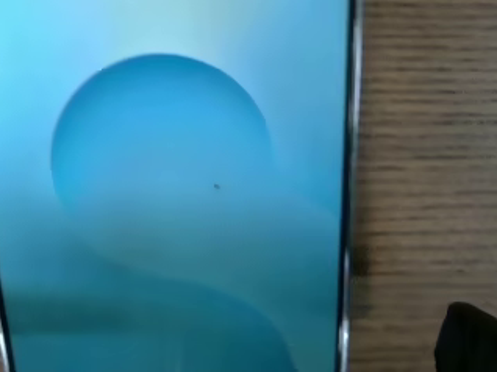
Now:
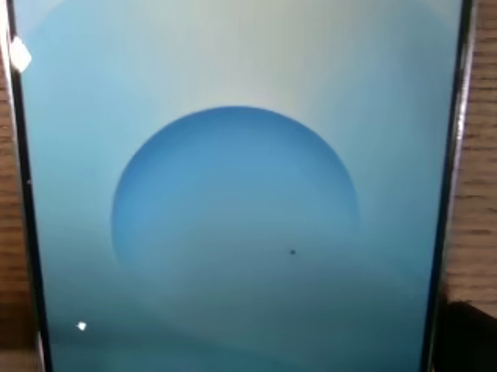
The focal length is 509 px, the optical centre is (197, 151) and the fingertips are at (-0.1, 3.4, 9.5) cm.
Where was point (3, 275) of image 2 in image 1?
out of view
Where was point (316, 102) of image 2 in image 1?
[226, 49]
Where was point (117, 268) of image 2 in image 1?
[59, 210]
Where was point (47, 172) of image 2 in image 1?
out of view
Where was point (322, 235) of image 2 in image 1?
[241, 169]
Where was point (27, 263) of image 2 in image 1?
out of view
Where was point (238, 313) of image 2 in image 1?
[170, 245]
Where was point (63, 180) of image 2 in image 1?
[5, 129]
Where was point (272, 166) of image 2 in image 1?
[192, 108]
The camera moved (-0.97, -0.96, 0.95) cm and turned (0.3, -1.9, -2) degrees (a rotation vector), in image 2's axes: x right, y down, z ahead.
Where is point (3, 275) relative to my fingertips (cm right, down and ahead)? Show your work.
Same point in image 1: out of view, so can't triangulate
Depth by eye ≈ 9.6 cm
Right of the camera = (x - centre x) × depth / focal length = (3 - 197) × 9.6 / 509 = -3.7 cm
Down from the camera = (y - centre y) × depth / focal length = (275 - 151) × 9.6 / 509 = 2.3 cm
From the fingertips = (right, down, depth) - fingertips = (-3.7, 2.3, 9.6) - (-0.1, 3.4, 9.5) = (-3.6, -1.1, 0.1) cm
Between the fingers? maybe
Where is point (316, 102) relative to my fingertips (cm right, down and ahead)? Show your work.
Same point in image 1: (226, 49)
Lens distortion: small
Corrected for the turn = (226, 49) rotated by (-0.3, 1.9, 2) degrees = (246, 53)
Disparity in x = 246 - 316 = -70 px
Pixels from centre = 246 - 197 = 49 px
Depth = (focal length × move right - pixels from centre × move ahead) / disparity = (509 × (-0.97) - 49 × 0.95) / (-70) = (-493.73 - 46.55) / (-70) = -540.28 / (-70) = 7.7 cm
Right of the camera = (x - centre x) × depth / focal length = (316 - 197) × 7.7 / 509 = 1.8 cm
Down from the camera = (y - centre y) × depth / focal length = (102 - 151) × 7.7 / 509 = -0.7 cm
From the fingertips = (right, down, depth) - fingertips = (1.8, -0.7, 7.7) - (-0.1, 3.4, 9.5) = (1.9, -4.1, -1.8) cm
Between the fingers? no
